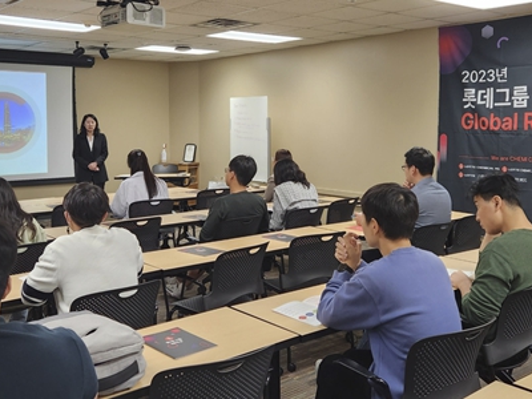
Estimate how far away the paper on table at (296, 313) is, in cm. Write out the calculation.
Edges: (272, 309), (318, 306)
Real size ≈ 19.6 cm
Size in pixels = √((318 - 272)² + (309 - 306)²) = 46 px
Focal length ≈ 600 px
Depth = focal length · real size / size in pixels = 600 · 19.6 / 46 = 255.7 cm
